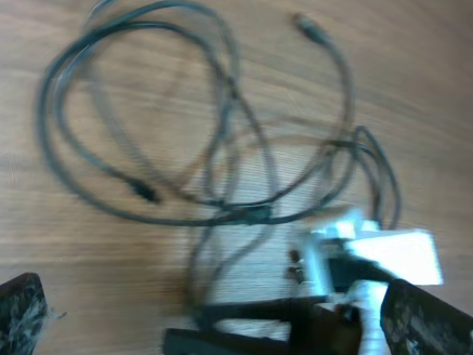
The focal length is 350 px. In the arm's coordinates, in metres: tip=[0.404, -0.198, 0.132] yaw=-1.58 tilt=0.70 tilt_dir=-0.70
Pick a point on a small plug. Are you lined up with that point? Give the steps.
Small plug: pixel (306, 25)
Where the gripper would land if lowered straight down: (106, 236)
Offset right in the image ≈ 0.163 m
Offset up in the image ≈ 0.176 m
Image right, in the arm's axes = (cos(yaw), sin(yaw)) = (cos(-1.58), sin(-1.58)) = (-0.009, -1.000)
Image up, in the arm's axes = (-sin(yaw), cos(yaw)) = (1.000, -0.009)
Move = offset right × image right + offset up × image up = 0.163 × (-0.009, -1.000) + 0.176 × (1.000, -0.009) = (0.175, -0.165) m
Goal = tip + move = (0.404, -0.198) + (0.175, -0.165) = (0.579, -0.363) m
Length of the move = √(0.175² + (-0.165)²) = 0.241 m
Lined up (within 0.02 m)? 0.241 ≥ 0.02, so no
